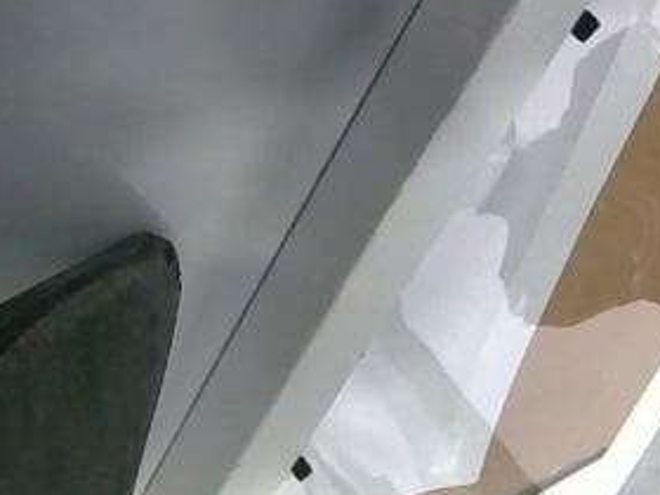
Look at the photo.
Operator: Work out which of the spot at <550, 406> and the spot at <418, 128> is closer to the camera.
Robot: The spot at <418, 128>.
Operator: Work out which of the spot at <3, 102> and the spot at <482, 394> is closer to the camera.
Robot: The spot at <3, 102>.
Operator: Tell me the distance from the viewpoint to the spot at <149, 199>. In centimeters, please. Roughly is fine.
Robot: Approx. 15 cm.
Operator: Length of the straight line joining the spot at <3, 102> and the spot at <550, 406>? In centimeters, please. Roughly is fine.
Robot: Approx. 21 cm.
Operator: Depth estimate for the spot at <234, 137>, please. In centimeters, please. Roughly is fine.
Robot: Approx. 15 cm.
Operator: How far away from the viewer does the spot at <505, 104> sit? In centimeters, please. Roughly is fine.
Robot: Approx. 15 cm.
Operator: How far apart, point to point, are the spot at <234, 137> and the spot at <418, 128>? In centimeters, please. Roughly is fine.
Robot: Approx. 3 cm.
